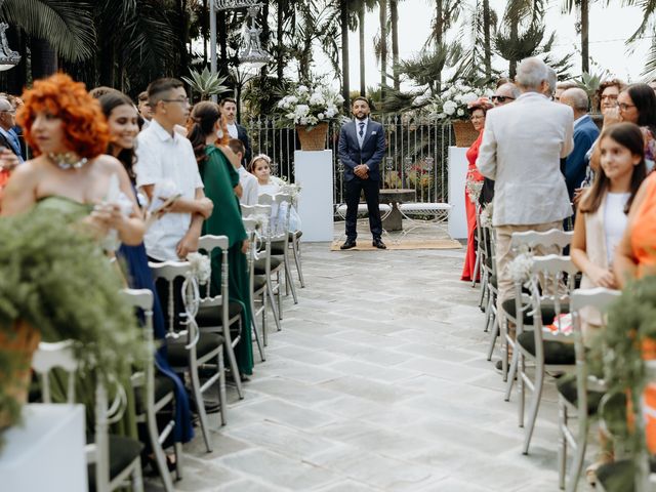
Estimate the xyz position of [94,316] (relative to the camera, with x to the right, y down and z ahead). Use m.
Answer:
(-0.52, 0.16, 2.06)

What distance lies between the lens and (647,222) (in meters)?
3.40

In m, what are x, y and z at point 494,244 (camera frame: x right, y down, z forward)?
(1.18, -0.01, 6.56)

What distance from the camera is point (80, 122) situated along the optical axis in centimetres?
347

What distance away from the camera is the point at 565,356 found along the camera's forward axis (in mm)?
4379

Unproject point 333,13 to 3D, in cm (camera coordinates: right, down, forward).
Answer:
(14, -567, 2259)

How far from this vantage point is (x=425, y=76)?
57.8 ft

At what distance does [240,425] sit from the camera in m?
5.02

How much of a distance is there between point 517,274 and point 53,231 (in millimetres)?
2843

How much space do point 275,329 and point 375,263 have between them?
3.56 meters

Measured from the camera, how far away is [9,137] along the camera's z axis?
304 inches

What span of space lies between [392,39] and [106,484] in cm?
2256

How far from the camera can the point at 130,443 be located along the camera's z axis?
3189mm

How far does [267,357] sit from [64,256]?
4561 millimetres

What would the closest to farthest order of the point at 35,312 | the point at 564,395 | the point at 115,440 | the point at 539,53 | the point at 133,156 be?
the point at 35,312, the point at 115,440, the point at 564,395, the point at 133,156, the point at 539,53

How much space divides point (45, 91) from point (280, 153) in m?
11.5

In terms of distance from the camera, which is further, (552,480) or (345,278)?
(345,278)

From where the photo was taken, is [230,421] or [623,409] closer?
[623,409]

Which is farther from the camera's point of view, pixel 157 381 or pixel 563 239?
pixel 563 239

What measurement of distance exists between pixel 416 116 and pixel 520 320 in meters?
11.9

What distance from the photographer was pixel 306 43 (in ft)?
74.4

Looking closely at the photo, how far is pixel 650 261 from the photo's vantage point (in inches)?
132

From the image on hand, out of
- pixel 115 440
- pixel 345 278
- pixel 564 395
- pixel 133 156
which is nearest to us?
pixel 115 440
